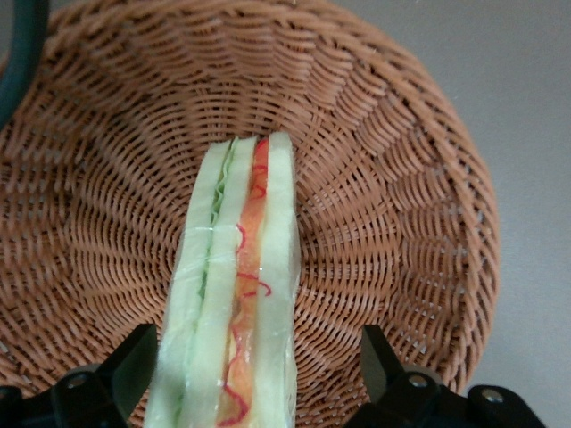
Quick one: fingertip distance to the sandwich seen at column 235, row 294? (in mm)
Something like 35mm.

